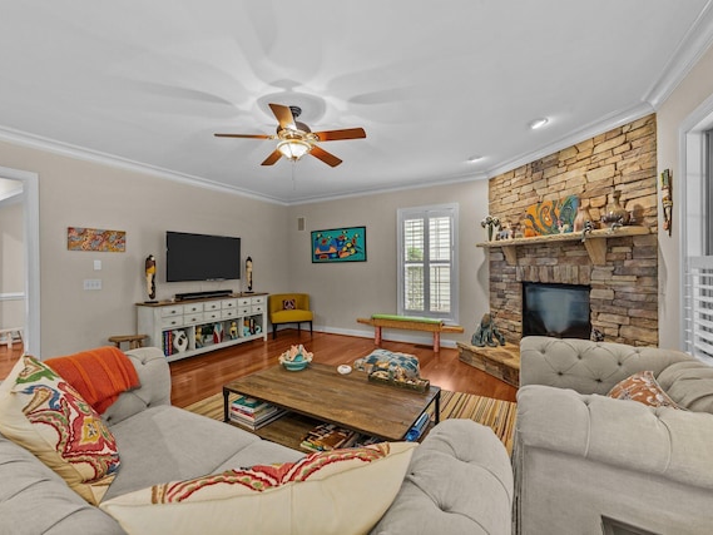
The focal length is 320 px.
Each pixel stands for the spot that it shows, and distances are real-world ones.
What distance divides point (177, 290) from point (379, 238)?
309 centimetres

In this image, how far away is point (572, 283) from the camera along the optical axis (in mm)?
3241

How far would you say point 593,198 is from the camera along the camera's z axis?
9.99 feet

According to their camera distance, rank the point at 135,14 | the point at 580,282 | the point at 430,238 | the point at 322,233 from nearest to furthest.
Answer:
the point at 135,14
the point at 580,282
the point at 430,238
the point at 322,233

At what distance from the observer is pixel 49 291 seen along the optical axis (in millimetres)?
3222

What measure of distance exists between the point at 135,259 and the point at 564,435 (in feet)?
14.9

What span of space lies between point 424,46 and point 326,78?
66cm

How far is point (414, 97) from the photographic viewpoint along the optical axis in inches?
95.4

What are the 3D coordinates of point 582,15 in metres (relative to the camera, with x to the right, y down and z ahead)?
(1.16, -1.29, 1.67)

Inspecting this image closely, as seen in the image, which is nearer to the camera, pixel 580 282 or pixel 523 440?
pixel 523 440

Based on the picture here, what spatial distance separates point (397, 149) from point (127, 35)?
2.47 metres

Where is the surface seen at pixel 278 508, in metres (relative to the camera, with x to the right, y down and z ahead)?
(-0.15, 0.45, 0.60)

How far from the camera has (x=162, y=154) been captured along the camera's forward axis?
142 inches

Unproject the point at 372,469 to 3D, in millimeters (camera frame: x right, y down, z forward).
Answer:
(34, 427, 682)

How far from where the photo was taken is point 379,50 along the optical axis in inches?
74.5

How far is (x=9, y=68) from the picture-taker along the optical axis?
2.01m

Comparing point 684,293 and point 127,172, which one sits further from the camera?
point 127,172

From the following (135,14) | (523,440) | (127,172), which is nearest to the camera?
(523,440)

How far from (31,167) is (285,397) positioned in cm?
343

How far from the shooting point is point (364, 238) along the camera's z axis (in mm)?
5432

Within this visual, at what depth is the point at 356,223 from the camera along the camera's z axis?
551 cm

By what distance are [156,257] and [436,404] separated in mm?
3891
